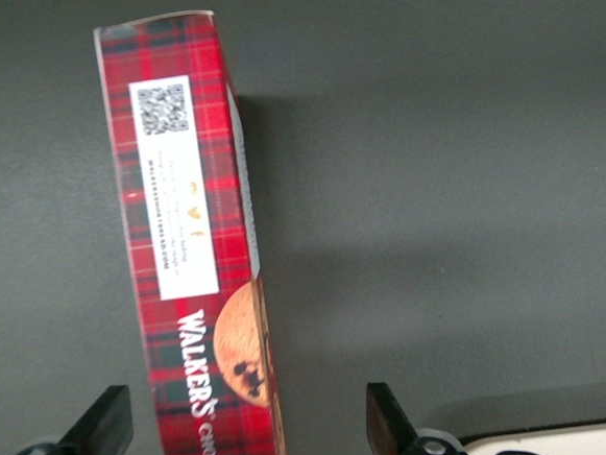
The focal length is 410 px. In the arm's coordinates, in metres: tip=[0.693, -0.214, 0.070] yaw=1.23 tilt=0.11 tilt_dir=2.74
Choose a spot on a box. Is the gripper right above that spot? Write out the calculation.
Box: at (171, 103)
Where the gripper would land: (245, 385)
Gap right in the picture ≈ -0.021 m
Gap up in the picture ≈ 0.103 m
Picture right, in the arm's axes = (cos(yaw), sin(yaw)) = (cos(1.23), sin(1.23)) = (0.334, 0.942)
Picture up, in the arm's axes = (-sin(yaw), cos(yaw)) = (-0.942, 0.334)
Move = gap right × picture right + gap up × picture up = -0.021 × (0.334, 0.942) + 0.103 × (-0.942, 0.334) = (-0.104, 0.015) m
Target = tip + move = (0.693, -0.214) + (-0.104, 0.015) = (0.589, -0.199) m
Distance to move = √((-0.104)² + 0.015²) = 0.105 m
Lined up (within 0.02 m)? 0.105 ≥ 0.02, so no
